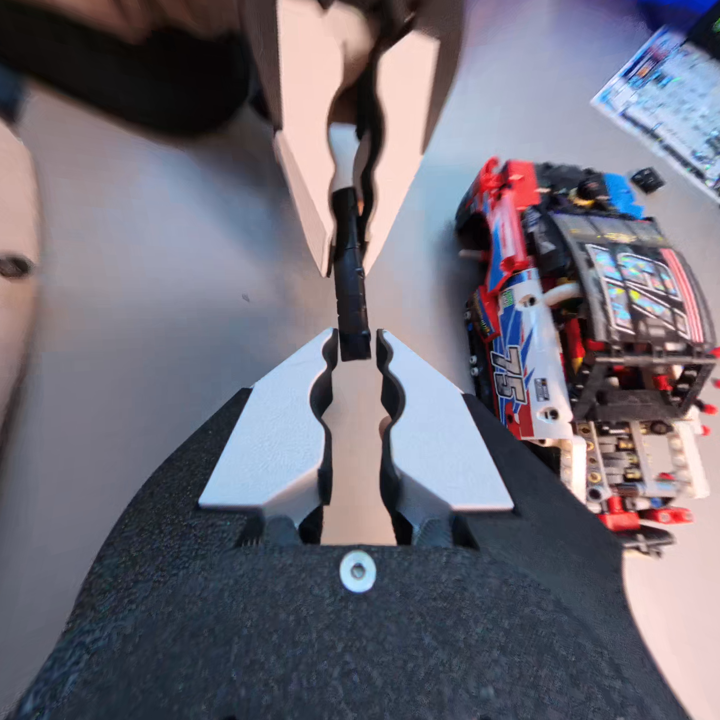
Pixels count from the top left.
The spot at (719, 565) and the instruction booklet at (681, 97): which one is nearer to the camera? It's the spot at (719, 565).
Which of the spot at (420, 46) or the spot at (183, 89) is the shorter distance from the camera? I'd say the spot at (420, 46).
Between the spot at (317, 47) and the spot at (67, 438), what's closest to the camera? The spot at (317, 47), by the look of it.
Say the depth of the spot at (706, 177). Around 0.299 m.
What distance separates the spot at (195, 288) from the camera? Estimated at 0.190 m.
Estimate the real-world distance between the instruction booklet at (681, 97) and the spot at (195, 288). Roughly 0.525 m.
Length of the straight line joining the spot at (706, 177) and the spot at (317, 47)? ~0.407 m
